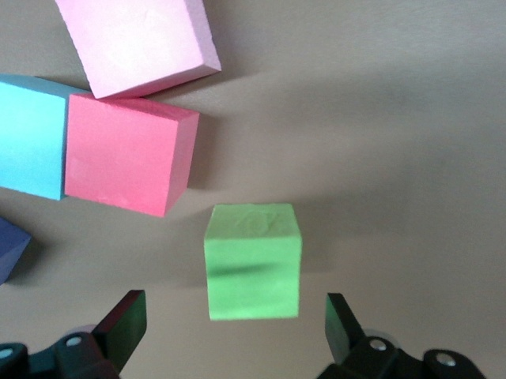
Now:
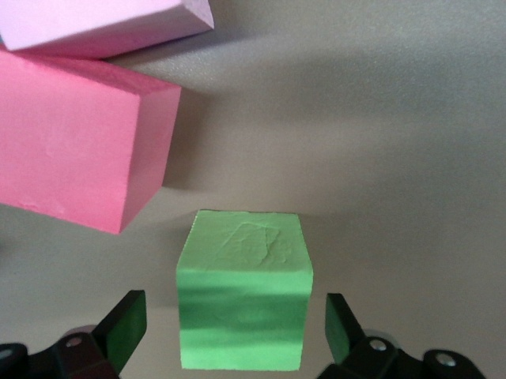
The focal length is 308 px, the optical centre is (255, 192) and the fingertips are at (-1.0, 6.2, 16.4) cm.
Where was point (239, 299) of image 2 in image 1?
[249, 259]
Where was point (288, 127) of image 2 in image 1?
[279, 137]
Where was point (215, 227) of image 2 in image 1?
[229, 214]
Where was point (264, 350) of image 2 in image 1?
[270, 301]
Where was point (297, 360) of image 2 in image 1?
[296, 307]
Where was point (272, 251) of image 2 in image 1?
[272, 227]
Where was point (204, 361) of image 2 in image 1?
[226, 312]
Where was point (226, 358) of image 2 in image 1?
[242, 309]
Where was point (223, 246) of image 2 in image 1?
[236, 225]
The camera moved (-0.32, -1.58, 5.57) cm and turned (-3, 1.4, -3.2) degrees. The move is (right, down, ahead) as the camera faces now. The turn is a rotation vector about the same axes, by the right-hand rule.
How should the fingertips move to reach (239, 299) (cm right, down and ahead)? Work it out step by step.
In image 1: (249, 259)
Lens distortion: small
Corrected for the turn = (249, 259) rotated by (3, -1.4, 3.2) degrees = (238, 242)
Shift in y = 242 - 299 = -57 px
Pixels from centre = 242 - 192 = 50 px
Depth = (focal length × move down - pixels from centre × move ahead) / shift = (308 × (-1.58) - 50 × 5.57) / (-57) = (-486.64 - 278.5) / (-57) = -765.14 / (-57) = 13.4 cm
Right of the camera = (x - centre x) × depth / focal length = (239 - 255) × 13.4 / 308 = -0.7 cm
Down from the camera = (y - centre y) × depth / focal length = (299 - 192) × 13.4 / 308 = 4.7 cm
Offset = (right, down, depth) - fingertips = (-0.7, 4.7, 13.4) - (-1.0, 6.2, 16.4) = (0.3, -1.5, -3.0) cm
Between the fingers? no
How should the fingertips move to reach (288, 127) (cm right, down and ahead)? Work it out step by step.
In image 1: (279, 137)
Lens distortion: small
Corrected for the turn = (279, 137) rotated by (3, -1.4, 3.2) degrees = (275, 122)
Shift in x = 275 - 288 = -13 px
Pixels from centre = 275 - 255 = 20 px
Depth = (focal length × move right - pixels from centre × move ahead) / shift = (308 × (-0.32) - 20 × 5.57) / (-13) = (-98.56 - 111.4) / (-13) = -209.96 / (-13) = 16.2 cm
Right of the camera = (x - centre x) × depth / focal length = (288 - 255) × 16.2 / 308 = 1.7 cm
Down from the camera = (y - centre y) × depth / focal length = (127 - 192) × 16.2 / 308 = -3.4 cm
Offset = (right, down, depth) - fingertips = (1.7, -3.4, 16.2) - (-1.0, 6.2, 16.4) = (2.7, -9.6, -0.2) cm
Between the fingers? no
